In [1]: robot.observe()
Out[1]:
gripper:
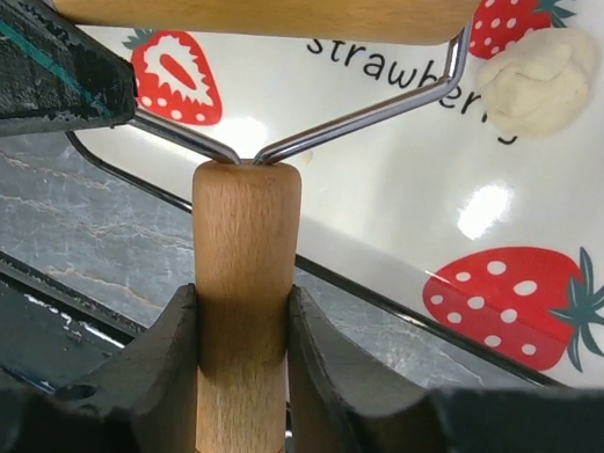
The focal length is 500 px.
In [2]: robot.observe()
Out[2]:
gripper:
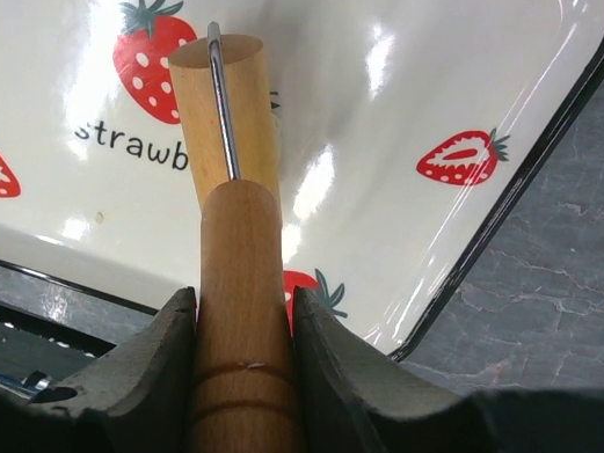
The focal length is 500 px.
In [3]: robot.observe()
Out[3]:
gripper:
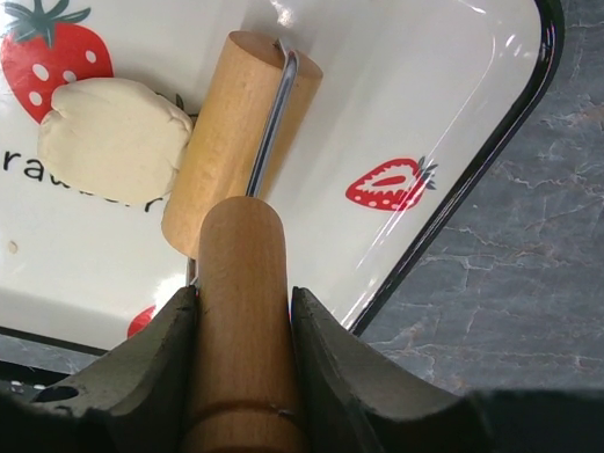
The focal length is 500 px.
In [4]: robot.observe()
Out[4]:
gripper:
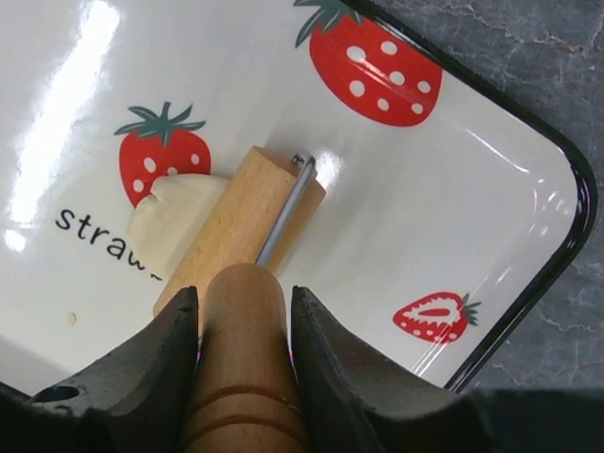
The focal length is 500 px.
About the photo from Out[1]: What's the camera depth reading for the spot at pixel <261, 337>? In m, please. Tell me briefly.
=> The camera is 0.131 m from the spot at pixel <261, 337>.
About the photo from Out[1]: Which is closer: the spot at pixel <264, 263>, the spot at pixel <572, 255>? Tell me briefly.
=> The spot at pixel <264, 263> is nearer the lens.
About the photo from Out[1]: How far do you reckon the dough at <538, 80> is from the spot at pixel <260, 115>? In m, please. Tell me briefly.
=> Close to 0.126 m.
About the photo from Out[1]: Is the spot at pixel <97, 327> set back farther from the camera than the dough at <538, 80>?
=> yes
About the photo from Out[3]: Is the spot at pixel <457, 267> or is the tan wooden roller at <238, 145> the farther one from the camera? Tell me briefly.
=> The spot at pixel <457, 267> is deeper.
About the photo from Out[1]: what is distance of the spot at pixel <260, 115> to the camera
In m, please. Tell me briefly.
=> 0.260 m or so.
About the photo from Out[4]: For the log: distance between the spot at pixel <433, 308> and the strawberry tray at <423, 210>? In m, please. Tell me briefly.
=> Straight line: 0.056 m.
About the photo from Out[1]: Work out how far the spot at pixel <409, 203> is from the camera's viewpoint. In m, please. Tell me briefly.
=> Roughly 0.255 m.
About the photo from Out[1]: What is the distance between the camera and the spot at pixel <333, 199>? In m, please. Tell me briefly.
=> Depth: 0.262 m.
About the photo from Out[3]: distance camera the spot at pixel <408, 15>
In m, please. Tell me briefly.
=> It's roughly 0.217 m from the lens.
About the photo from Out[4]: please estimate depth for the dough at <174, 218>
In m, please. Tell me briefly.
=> The dough at <174, 218> sits about 0.243 m away.
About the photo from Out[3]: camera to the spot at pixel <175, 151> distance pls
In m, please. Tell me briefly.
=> About 0.228 m.
